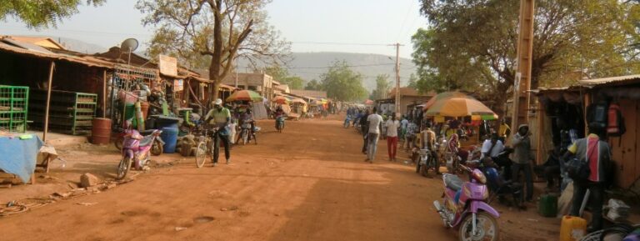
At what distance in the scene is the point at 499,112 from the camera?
23531 millimetres

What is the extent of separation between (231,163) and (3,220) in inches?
258

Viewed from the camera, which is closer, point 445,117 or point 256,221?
point 256,221

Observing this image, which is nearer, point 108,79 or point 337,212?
point 337,212

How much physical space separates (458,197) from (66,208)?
5.45 m

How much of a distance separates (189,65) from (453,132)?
2125 centimetres

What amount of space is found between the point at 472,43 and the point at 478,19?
1219mm

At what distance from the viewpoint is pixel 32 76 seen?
1490cm

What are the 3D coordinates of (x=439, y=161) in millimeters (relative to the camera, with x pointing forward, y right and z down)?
(13039, 3296, 1125)

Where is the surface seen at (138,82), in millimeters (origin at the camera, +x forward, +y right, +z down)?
(16406, -6286, -1329)

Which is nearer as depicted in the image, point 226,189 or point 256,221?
point 256,221

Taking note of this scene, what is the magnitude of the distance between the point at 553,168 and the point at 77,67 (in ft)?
45.5

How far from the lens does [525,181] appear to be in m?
9.81

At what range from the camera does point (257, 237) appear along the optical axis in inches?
222

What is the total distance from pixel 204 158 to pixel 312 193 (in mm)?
4146

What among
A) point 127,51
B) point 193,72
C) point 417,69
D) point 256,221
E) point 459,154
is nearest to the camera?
point 256,221

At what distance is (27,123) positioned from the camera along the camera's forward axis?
514 inches

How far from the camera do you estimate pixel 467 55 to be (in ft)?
71.8

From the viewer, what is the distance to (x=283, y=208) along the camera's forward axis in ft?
23.8

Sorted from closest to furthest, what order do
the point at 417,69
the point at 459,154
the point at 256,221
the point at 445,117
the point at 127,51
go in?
the point at 256,221
the point at 459,154
the point at 127,51
the point at 445,117
the point at 417,69

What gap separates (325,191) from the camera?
8.99 meters

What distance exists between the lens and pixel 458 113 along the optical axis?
49.8 ft

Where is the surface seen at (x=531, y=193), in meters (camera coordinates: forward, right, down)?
(9.61, 4.29, 1.49)
